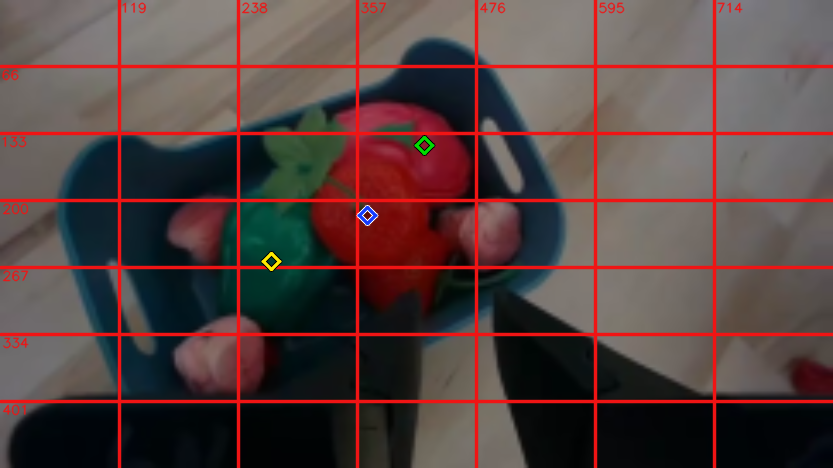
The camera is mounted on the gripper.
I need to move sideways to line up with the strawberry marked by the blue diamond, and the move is 27 mm left.
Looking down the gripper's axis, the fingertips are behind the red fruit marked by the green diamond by 72 mm.
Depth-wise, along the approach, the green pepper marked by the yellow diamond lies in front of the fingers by 41 mm.
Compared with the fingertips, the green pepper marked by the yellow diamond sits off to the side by 63 mm left.
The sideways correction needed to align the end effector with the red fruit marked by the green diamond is 9 mm left.
